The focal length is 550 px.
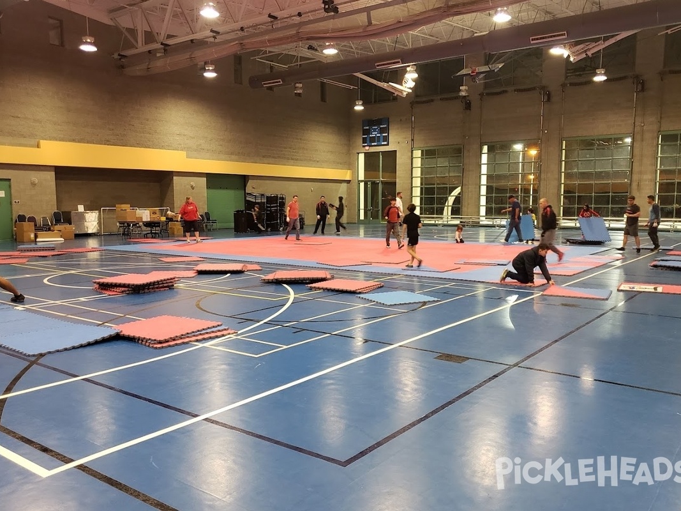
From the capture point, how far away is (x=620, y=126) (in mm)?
30381

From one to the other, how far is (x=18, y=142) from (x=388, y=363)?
23.6m

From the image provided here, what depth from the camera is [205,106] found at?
30645 millimetres

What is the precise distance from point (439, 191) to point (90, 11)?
75.6 ft

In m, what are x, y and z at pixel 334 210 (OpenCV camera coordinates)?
(-0.42, -3.31, 40.22)

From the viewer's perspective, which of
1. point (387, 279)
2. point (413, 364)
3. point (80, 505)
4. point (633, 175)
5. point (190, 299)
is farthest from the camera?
point (633, 175)

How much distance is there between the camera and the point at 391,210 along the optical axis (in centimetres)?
1859

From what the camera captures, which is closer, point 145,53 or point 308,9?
point 308,9

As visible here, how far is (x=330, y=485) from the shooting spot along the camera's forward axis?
138 inches

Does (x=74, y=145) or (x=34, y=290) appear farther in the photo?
(x=74, y=145)

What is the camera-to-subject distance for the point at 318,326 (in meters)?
7.95

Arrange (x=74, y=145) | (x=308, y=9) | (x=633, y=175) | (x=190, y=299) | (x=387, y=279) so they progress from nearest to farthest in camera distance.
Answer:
1. (x=190, y=299)
2. (x=387, y=279)
3. (x=308, y=9)
4. (x=74, y=145)
5. (x=633, y=175)

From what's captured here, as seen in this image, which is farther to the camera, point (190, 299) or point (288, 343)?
point (190, 299)

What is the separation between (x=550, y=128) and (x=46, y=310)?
3031cm

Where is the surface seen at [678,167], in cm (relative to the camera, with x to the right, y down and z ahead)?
(1805, -473, 2919)

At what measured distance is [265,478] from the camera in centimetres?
361

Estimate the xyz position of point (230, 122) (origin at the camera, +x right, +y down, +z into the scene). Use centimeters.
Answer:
(-646, -779, 3196)

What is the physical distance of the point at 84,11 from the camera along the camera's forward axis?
23.7 meters

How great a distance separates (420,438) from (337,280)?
7.69m

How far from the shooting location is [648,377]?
18.4 ft

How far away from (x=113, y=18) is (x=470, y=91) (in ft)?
69.7

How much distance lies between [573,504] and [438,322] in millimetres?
4907

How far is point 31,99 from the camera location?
23977mm
